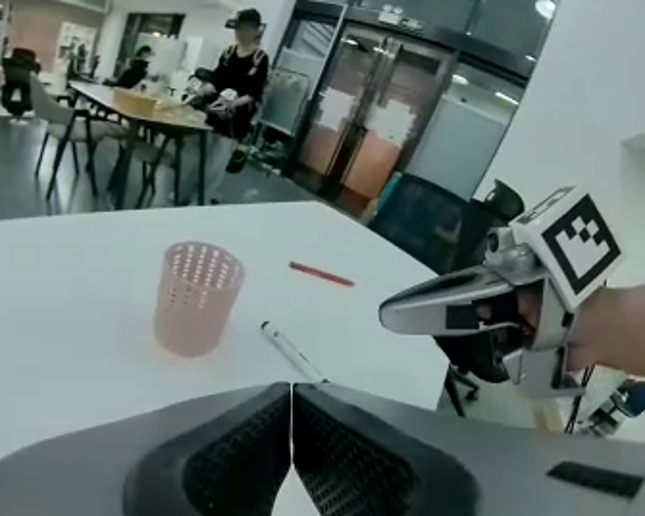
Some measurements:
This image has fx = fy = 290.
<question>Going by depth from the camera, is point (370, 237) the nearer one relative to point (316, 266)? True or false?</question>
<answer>False.</answer>
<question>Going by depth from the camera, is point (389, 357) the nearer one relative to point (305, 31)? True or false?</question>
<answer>True.</answer>
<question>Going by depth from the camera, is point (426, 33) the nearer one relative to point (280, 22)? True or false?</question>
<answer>True.</answer>
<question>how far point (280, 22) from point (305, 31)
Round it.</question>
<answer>0.4 metres.</answer>
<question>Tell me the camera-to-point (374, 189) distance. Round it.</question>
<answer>4.0 metres.</answer>
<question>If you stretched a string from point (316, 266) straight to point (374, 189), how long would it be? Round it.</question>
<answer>3.5 metres.</answer>
